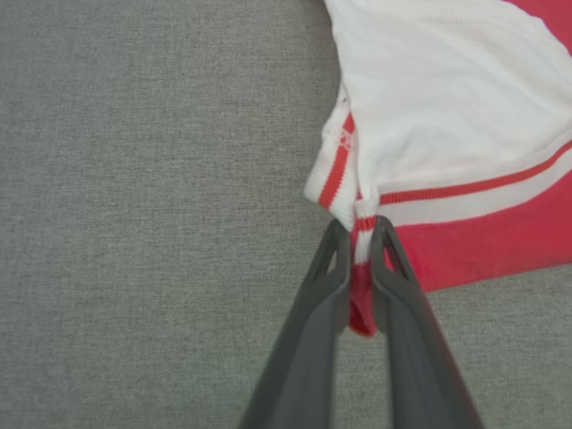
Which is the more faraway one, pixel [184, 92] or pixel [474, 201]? Pixel [184, 92].
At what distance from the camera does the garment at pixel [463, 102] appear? 0.145 metres.
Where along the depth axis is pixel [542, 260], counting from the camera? 0.145 metres.
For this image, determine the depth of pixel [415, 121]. 0.132 metres.
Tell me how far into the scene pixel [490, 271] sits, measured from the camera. 0.147 metres.
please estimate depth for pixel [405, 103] 0.135 metres.
